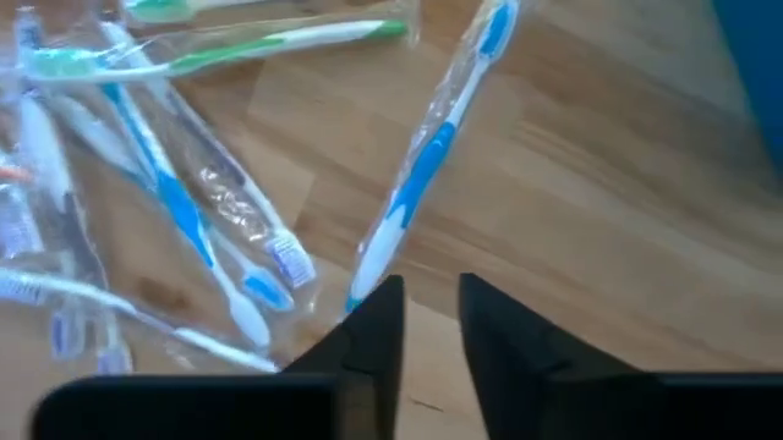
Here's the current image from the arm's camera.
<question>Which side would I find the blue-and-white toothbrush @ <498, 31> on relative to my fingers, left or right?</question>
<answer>Right, judging by the image.</answer>
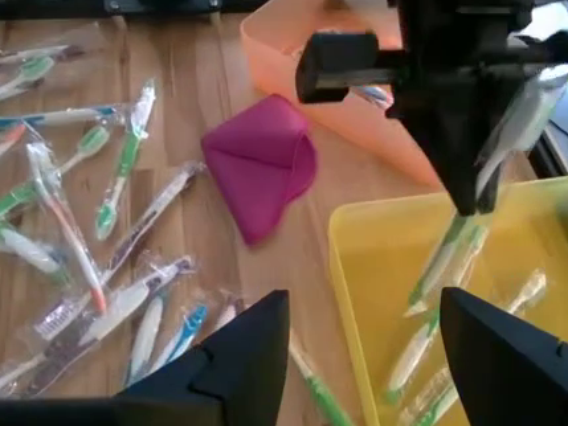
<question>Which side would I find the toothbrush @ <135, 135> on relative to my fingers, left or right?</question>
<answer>Left, judging by the image.</answer>
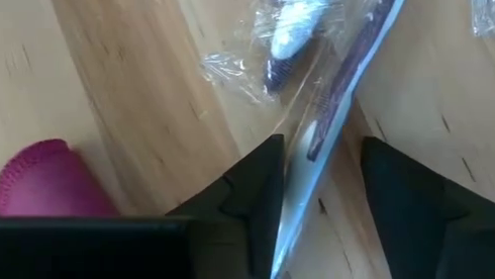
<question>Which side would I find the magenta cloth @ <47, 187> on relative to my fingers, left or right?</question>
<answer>Left, judging by the image.</answer>
